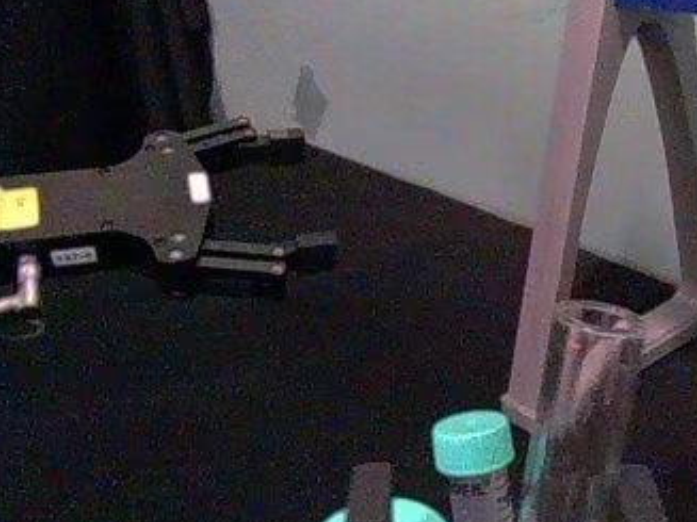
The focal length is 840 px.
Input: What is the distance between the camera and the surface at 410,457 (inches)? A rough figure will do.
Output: 16
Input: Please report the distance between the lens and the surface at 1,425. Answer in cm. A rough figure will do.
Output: 48
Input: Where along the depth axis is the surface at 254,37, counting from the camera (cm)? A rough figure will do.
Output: 92
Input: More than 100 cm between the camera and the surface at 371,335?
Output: No.
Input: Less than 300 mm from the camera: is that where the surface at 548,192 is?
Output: No.
